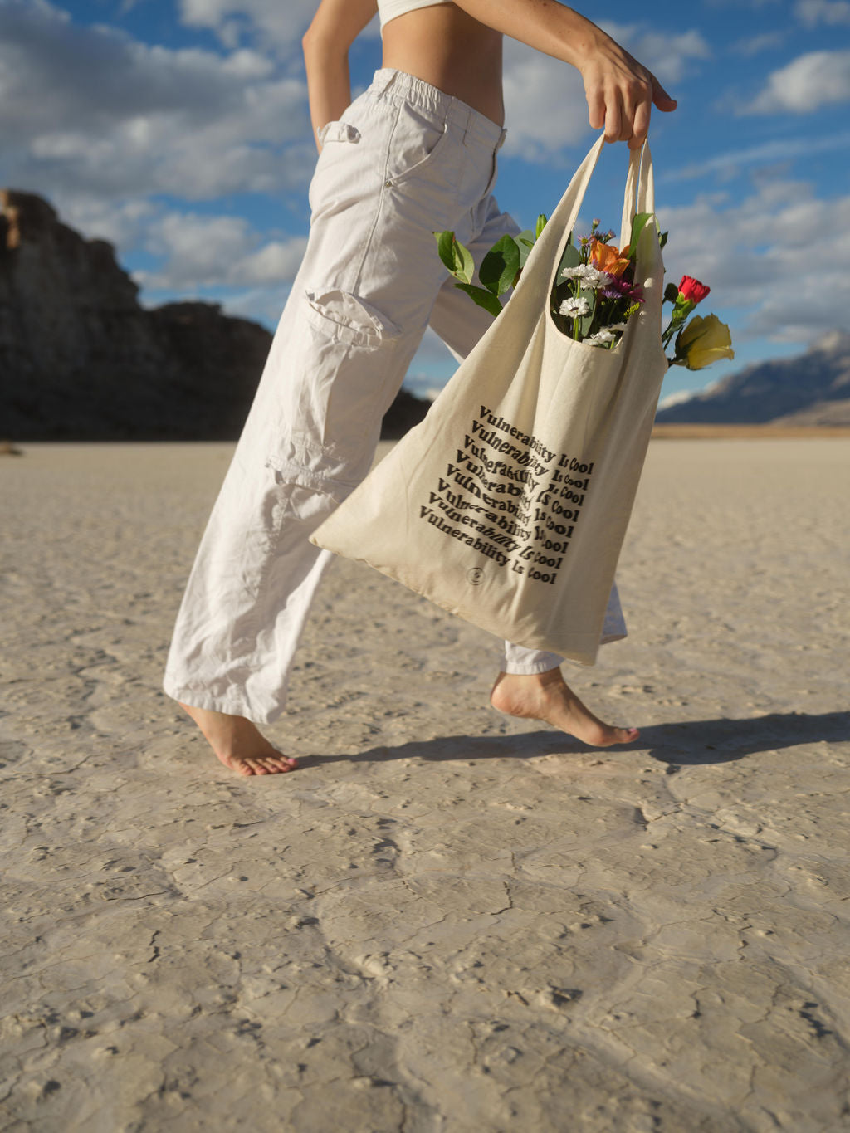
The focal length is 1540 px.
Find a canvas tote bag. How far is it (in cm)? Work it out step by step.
Location: (526, 459)
Edges: (453, 613), (648, 151)
Size in pixels = √((648 - 453)² + (613 - 151)²) = 501 px
Actual size ≈ 69.0 cm
Distance = focal length × actual size / size in pixels = 1540 × 69.0 / 501 = 212.1 cm
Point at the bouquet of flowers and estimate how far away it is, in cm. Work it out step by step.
Location: (593, 290)
Edges: (437, 241), (729, 333)
Size in pixels = √((729 - 437)² + (333 - 241)²) = 306 px
Actual size ≈ 42.2 cm
Distance = focal length × actual size / size in pixels = 1540 × 42.2 / 306 = 212.4 cm
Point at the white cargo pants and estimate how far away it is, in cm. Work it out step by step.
Location: (337, 382)
Edges: (223, 708), (441, 92)
Size in pixels = √((441 - 223)² + (708 - 92)²) = 653 px
Actual size ≈ 96.8 cm
Distance = focal length × actual size / size in pixels = 1540 × 96.8 / 653 = 228.3 cm
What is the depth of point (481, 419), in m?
2.115
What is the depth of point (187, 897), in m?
1.939
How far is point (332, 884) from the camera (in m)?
1.976
